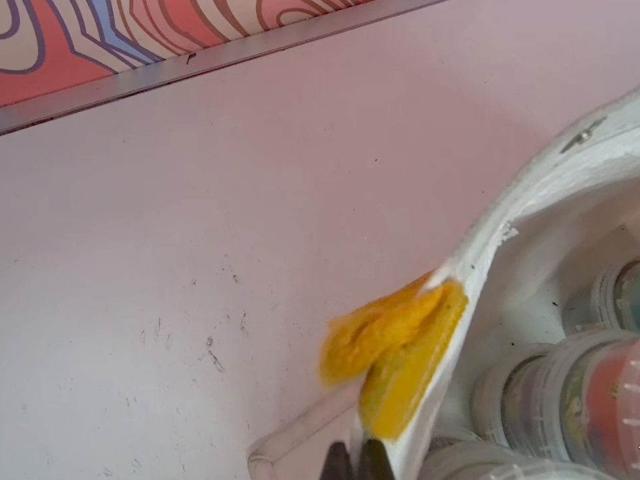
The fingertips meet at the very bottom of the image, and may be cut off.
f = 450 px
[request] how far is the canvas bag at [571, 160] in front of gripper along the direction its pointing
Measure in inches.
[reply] Approximately 2.1 in.
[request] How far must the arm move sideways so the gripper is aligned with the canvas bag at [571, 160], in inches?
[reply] Probably 2.4 in right.
